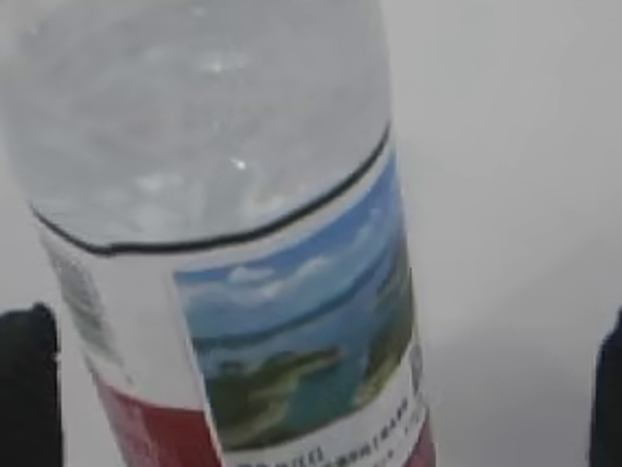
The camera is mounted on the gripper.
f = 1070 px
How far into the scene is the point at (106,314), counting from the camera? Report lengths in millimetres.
175 millimetres.
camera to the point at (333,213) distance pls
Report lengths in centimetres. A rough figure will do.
17 centimetres.
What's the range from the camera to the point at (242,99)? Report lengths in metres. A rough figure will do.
0.15 metres.
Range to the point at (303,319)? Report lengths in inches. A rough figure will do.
7 inches.
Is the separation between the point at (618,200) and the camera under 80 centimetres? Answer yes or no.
Yes.
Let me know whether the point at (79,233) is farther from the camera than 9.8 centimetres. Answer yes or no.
Yes.
